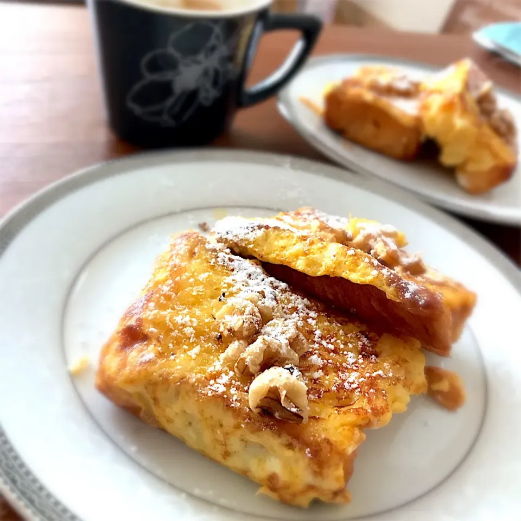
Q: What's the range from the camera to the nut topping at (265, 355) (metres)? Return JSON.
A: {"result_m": 0.280}
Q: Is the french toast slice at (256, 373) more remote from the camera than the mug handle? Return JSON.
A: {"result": false}
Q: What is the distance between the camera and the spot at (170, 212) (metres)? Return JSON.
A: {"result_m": 0.361}
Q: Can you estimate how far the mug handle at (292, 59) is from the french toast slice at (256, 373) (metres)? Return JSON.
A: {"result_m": 0.210}
